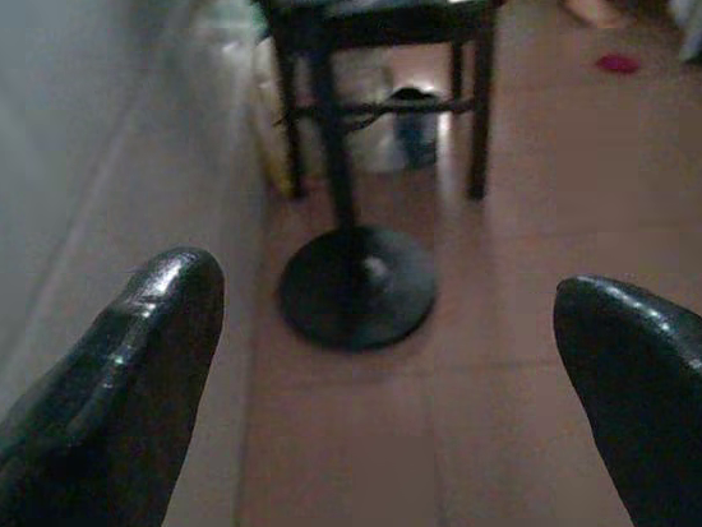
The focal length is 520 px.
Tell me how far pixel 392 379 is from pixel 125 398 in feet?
2.722

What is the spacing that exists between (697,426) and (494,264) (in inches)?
37.43

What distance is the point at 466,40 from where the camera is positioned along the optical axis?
869mm

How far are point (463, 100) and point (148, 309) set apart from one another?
955mm

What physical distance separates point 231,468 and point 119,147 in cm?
49.7

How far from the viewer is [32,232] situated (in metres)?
0.366

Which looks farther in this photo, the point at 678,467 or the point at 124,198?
the point at 124,198

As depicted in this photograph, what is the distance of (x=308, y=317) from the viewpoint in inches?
36.41

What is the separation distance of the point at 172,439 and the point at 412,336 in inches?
33.36

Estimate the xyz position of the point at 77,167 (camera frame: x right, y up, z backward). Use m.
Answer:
(-0.223, 0.078, -0.423)

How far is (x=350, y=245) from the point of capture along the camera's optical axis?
0.902 m

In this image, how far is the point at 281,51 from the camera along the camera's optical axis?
2.949 feet

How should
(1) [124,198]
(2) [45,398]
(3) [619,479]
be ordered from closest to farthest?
1. (2) [45,398]
2. (3) [619,479]
3. (1) [124,198]

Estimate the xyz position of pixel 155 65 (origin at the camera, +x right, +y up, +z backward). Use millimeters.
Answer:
(-223, 225, -586)

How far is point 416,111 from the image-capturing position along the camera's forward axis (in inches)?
38.43

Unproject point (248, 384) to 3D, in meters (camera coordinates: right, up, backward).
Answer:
(-0.170, -0.200, -0.868)

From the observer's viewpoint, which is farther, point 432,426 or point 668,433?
point 432,426

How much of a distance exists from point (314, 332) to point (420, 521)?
33.7cm

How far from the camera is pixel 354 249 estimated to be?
90.8 cm

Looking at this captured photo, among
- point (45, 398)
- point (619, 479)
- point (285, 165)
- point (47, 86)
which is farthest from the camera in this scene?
point (285, 165)

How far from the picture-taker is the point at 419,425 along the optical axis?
822 mm

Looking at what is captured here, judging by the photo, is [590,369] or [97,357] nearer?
[97,357]

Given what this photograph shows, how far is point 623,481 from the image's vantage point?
0.081 meters
